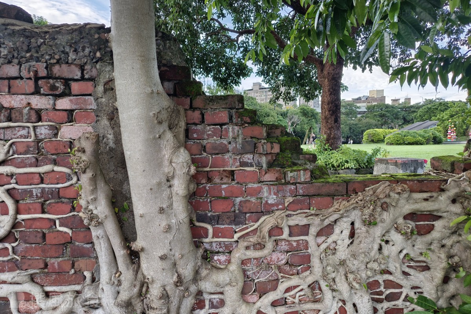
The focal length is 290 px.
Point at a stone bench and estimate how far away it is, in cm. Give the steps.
Position in the image: (398, 165)
Opposite edges: (374, 165), (424, 165)
Span in the image = 424 - 374 = 50 px
True span ~ 70.0 cm
Depth = focal length * true span / span in the image = 290 * 70.0 / 50 = 406.0 cm
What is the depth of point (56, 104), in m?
1.980
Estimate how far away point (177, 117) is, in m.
1.958
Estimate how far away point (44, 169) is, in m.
1.975
